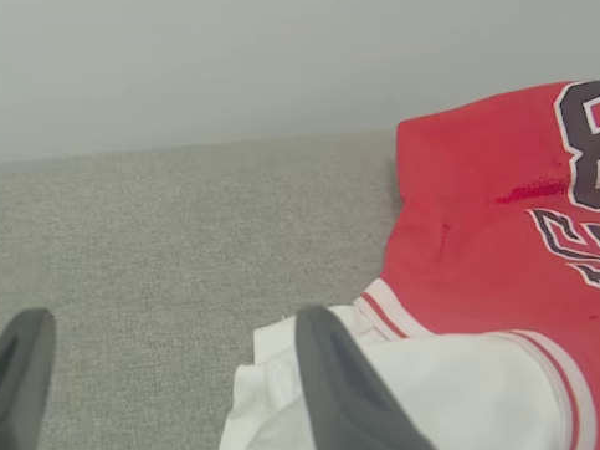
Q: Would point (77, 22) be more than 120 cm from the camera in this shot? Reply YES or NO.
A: NO
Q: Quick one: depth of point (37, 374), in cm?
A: Somewhere near 8.5 cm.
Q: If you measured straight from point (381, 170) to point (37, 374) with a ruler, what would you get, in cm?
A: ~33.2 cm
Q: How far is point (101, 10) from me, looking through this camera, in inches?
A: Somewhere near 20.9 in.
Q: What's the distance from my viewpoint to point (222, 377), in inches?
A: Its depth is about 9.4 in.
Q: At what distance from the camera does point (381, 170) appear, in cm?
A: The depth is 40.0 cm.
